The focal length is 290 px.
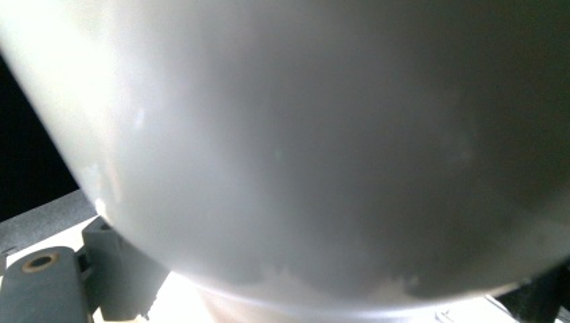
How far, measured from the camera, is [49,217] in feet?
4.238

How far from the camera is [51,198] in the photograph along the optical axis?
122.2 centimetres

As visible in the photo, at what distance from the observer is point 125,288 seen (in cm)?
7.3

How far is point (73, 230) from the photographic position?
0.506 metres

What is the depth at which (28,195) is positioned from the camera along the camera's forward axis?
115.8 cm

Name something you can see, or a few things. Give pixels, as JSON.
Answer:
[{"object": "tumbler wall", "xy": [303, 135]}]
